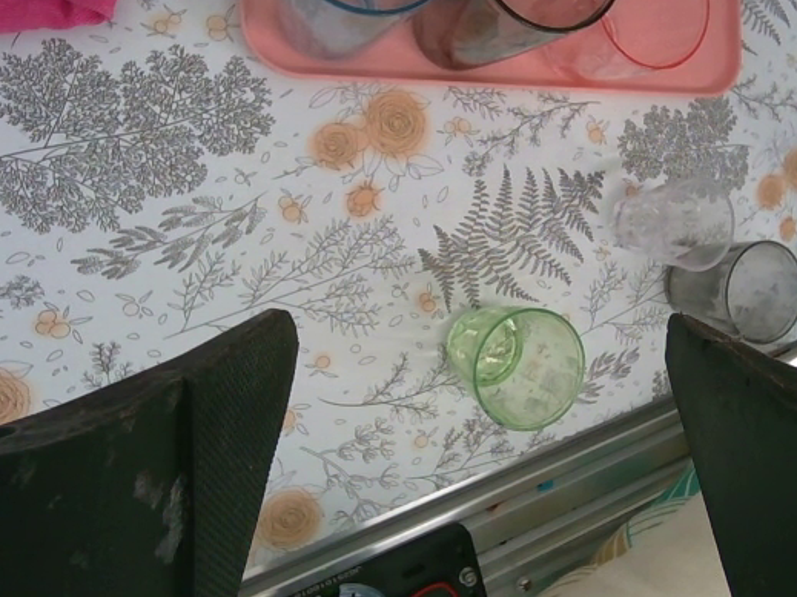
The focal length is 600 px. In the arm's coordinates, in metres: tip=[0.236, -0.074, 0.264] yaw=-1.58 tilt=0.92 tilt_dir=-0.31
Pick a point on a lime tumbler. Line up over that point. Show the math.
Lime tumbler: pixel (518, 369)
Spot straight below the gripper: (340, 275)
Offset right in the image ≈ 0.123 m
Offset up in the image ≈ -0.069 m
Image right, in the arm's axes = (cos(yaw), sin(yaw)) = (cos(-1.58), sin(-1.58)) = (-0.009, -1.000)
Image up, in the arm's axes = (-sin(yaw), cos(yaw)) = (1.000, -0.009)
Move = offset right × image right + offset up × image up = 0.123 × (-0.009, -1.000) + (-0.069) × (1.000, -0.009) = (-0.070, -0.122) m
Goal = tip + move = (0.236, -0.074) + (-0.070, -0.122) = (0.166, -0.196) m
Length of the move = √((-0.070)² + (-0.122)²) = 0.141 m
Lined up before moving (within 0.02 m)? 0.141 ≥ 0.02, so no
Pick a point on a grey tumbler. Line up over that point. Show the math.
Grey tumbler: pixel (740, 290)
Spot straight below the gripper: (340, 275)
Offset right in the image ≈ 0.263 m
Offset up in the image ≈ -0.014 m
Image right, in the arm's axes = (cos(yaw), sin(yaw)) = (cos(-1.58), sin(-1.58)) = (-0.009, -1.000)
Image up, in the arm's axes = (-sin(yaw), cos(yaw)) = (1.000, -0.009)
Move = offset right × image right + offset up × image up = 0.263 × (-0.009, -1.000) + (-0.014) × (1.000, -0.009) = (-0.016, -0.263) m
Goal = tip + move = (0.236, -0.074) + (-0.016, -0.263) = (0.220, -0.337) m
Length of the move = √((-0.016)² + (-0.263)²) = 0.263 m
Lined up before moving (within 0.02 m)? 0.263 ≥ 0.02, so no
